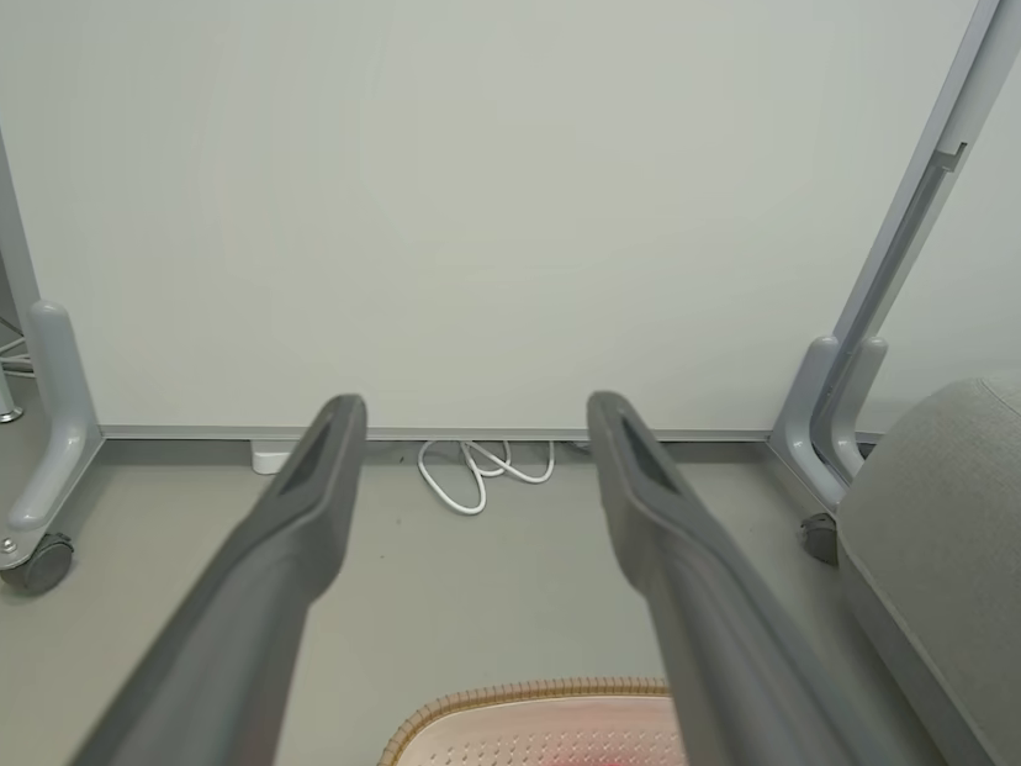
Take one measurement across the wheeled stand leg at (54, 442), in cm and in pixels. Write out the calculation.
Real span ≈ 27.1 cm
Opposite edges: (27, 592), (73, 337)
Span in pixels = √((73 - 27)² + (592 - 337)²) = 259 px
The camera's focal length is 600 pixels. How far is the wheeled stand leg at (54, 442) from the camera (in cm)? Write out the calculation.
Depth = focal length × real span / span in pixels = 600 × 27.1 / 259 = 62.8 cm
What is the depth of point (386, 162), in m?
0.609
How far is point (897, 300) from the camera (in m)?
0.799
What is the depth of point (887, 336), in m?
0.829
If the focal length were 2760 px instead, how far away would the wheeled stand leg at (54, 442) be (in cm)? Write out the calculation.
Depth = focal length × real span / span in pixels = 2760 × 27.1 / 259 = 288.8 cm
